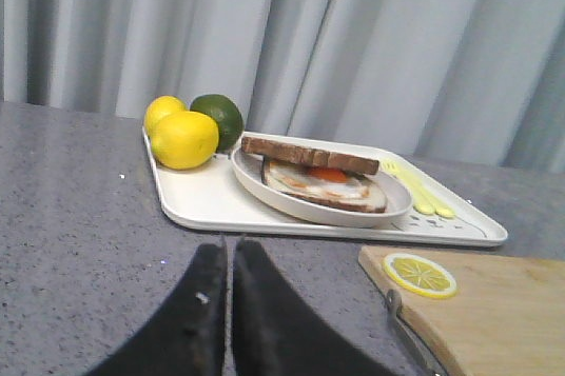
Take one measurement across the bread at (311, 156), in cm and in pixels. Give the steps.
Actual size ≈ 15.1 cm
Opposite edges: (242, 144), (377, 169)
Size in the image = √((377 - 242)² + (169 - 144)²) = 137 px
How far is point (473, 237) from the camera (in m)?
0.559
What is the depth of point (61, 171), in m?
0.508
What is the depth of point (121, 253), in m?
0.393
